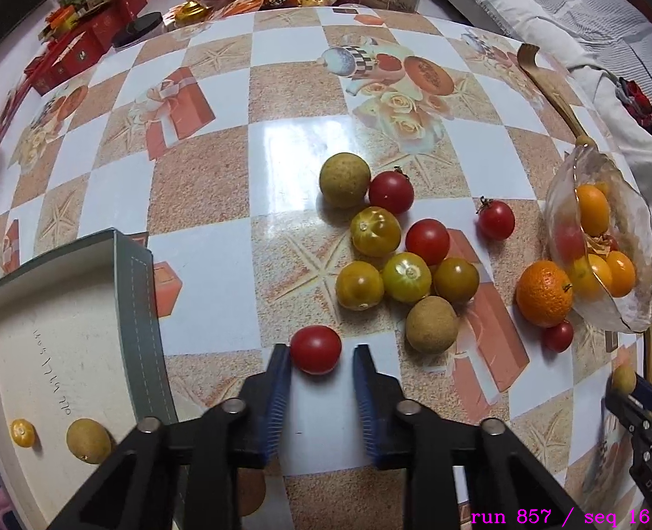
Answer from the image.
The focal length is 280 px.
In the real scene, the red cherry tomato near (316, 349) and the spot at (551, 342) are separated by 13.9 cm, point to point.
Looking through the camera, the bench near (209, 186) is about 14.9 cm away.
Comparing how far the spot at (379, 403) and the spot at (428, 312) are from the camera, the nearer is the spot at (379, 403).
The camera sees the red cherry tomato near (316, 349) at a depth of 11.3 cm.
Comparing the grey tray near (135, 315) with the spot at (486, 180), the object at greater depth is the spot at (486, 180).
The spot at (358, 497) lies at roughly 10.9 cm from the camera.
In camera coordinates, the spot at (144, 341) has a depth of 10.8 cm.
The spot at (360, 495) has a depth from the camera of 10.9 cm.
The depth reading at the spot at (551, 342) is 12.5 cm.
